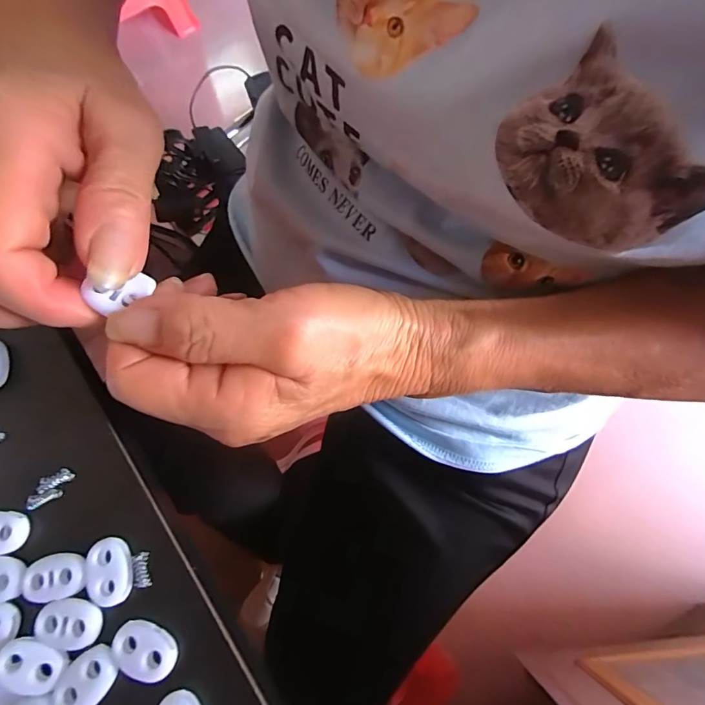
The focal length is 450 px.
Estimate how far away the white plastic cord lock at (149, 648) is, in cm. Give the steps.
Opposite edges: (111, 650), (178, 650)
Actual size ≈ 2.3 cm
Size in pixels = 178 - 111 = 67 px
Depth = focal length × actual size / size in pixels = 450 × 2.3 / 67 = 15.4 cm
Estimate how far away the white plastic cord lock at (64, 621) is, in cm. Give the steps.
Opposite edges: (33, 625), (103, 624)
Actual size ≈ 2.4 cm
Size in pixels = √((103 - 33)² + (625 - 624)²) = 70 px
Depth = focal length × actual size / size in pixels = 450 × 2.4 / 70 = 15.4 cm
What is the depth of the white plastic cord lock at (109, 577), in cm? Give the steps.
Opposite edges: (109, 537), (109, 607)
Actual size ≈ 2.6 cm
Size in pixels = 607 - 537 = 70 px
Depth = focal length × actual size / size in pixels = 450 × 2.6 / 70 = 16.7 cm
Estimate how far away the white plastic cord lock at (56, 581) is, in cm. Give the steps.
Opposite edges: (21, 586), (84, 568)
Actual size ≈ 2.4 cm
Size in pixels = √((84 - 21)² + (586 - 568)²) = 66 px
Depth = focal length × actual size / size in pixels = 450 × 2.4 / 66 = 16.4 cm
